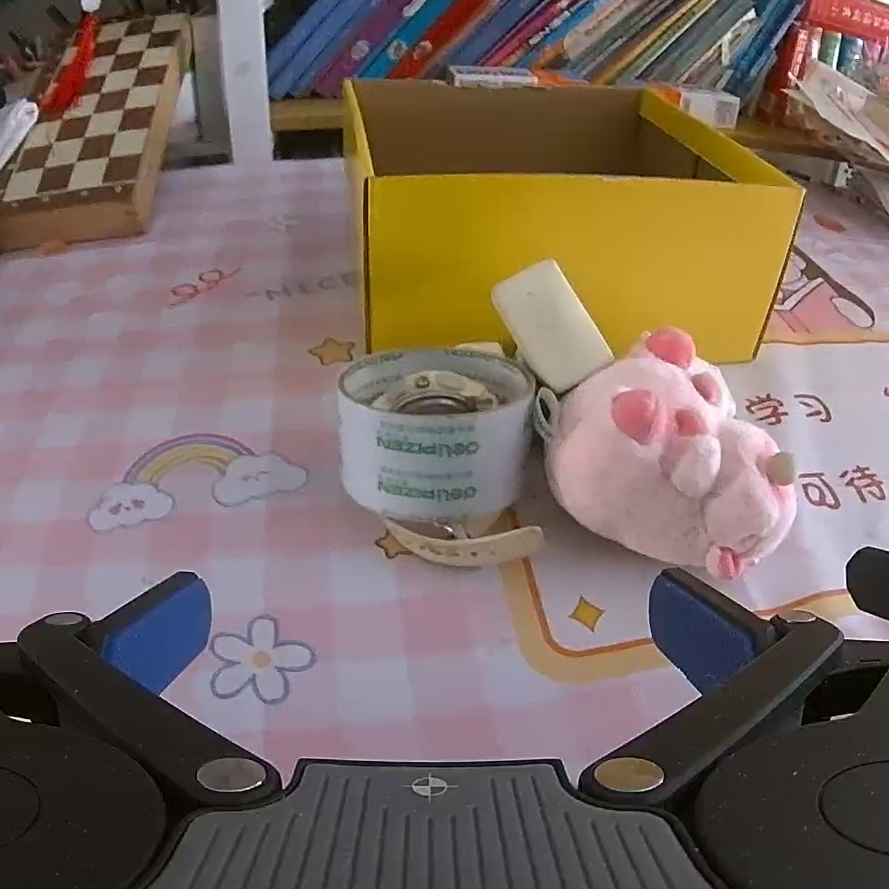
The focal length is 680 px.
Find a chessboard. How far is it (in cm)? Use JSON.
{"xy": [95, 132], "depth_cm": 49.3}
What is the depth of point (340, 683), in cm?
23.0
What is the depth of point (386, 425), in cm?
24.8
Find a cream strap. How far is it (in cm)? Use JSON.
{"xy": [468, 545], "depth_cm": 25.4}
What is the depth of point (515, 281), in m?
0.274
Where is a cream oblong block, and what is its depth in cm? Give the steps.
Location: (554, 322)
Edges: (517, 347), (583, 306)
Apparent span = √((583 − 517)² + (347 − 306)²) = 78 px
Real span ≈ 3.3 cm
Depth = focal length × real span ÷ apparent span = 680 × 3.3 ÷ 78 = 28.8 cm
